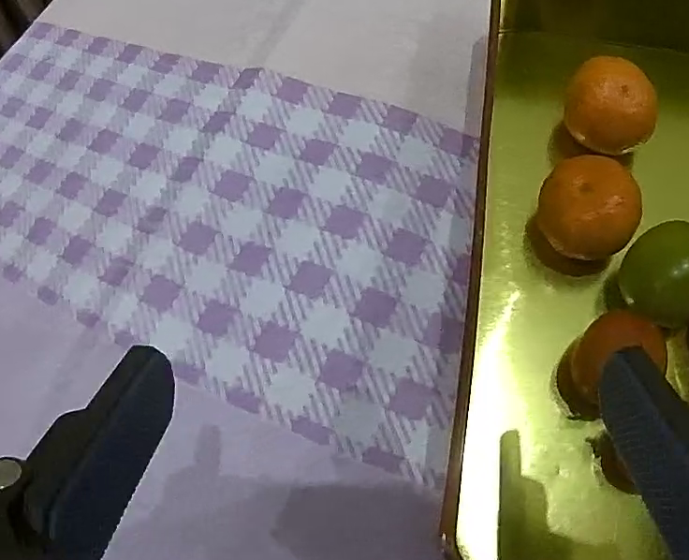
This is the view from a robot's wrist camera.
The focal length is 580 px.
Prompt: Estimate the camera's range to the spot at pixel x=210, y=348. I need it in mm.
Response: ~207 mm

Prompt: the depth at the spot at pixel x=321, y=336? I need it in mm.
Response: ~204 mm

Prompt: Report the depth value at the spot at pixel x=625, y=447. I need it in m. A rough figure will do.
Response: ~0.09 m

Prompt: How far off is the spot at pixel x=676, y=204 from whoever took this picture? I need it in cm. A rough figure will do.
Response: ~21 cm

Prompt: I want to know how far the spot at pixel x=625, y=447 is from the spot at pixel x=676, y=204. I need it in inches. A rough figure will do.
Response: ~6 in

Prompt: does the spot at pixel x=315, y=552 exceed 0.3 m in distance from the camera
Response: no

